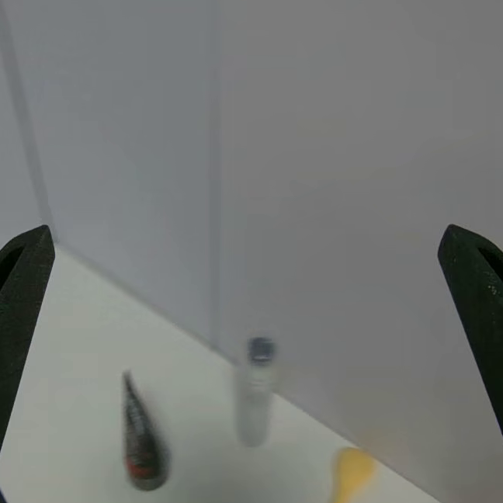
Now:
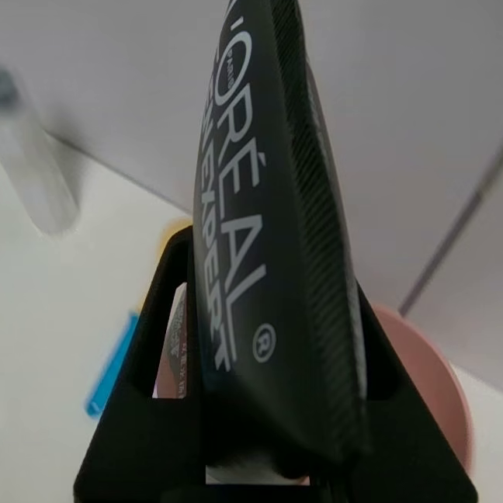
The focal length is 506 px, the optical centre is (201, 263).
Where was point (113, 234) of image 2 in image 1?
[296, 453]
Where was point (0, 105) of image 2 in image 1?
[265, 362]
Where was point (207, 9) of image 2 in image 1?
[423, 333]
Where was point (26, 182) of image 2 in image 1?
[253, 409]
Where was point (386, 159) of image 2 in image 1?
out of view
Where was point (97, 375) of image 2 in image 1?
out of view
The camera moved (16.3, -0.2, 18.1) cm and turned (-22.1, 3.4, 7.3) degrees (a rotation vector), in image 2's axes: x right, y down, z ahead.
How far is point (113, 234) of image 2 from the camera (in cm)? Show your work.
Match in image 1: (296, 453)
Lens distortion: small
Without the rotation = (296, 453) rotated by (22.1, -3.4, -7.3) degrees = (270, 239)
Parallax in x = 270 - 113 = 157 px
Pixels from centre = 270 - 201 = 69 px
Depth = (focal length * move right - pixels from centre * move ahead) / parallax = (506 * 16.3 - 69 * 18.1) / 157 = (8247.8 - 1248.9) / 157 = 6998.9 / 157 = 44.6 cm
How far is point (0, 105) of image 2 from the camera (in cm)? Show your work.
Match in image 1: (265, 362)
Lens distortion: small
Without the rotation = (265, 362) rotated by (22.1, -3.4, -7.3) degrees = (234, 158)
Parallax in x = 234 - 0 = 234 px
Pixels from centre = 234 - 201 = 33 px
Depth = (focal length * move right - pixels from centre * move ahead) / parallax = (506 * 16.3 - 33 * 18.1) / 234 = (8247.8 - 597.3) / 234 = 7650.5 / 234 = 32.7 cm
